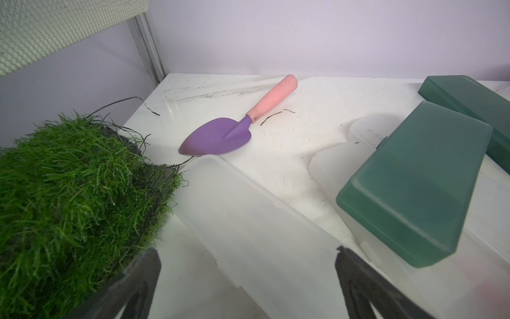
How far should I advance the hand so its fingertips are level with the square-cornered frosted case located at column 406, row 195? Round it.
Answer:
~2 inches
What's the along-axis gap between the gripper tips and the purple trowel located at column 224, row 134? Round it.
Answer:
~7 inches
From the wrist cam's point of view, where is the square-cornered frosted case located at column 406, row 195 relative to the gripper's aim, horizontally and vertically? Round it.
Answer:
5 inches right, 0 inches up
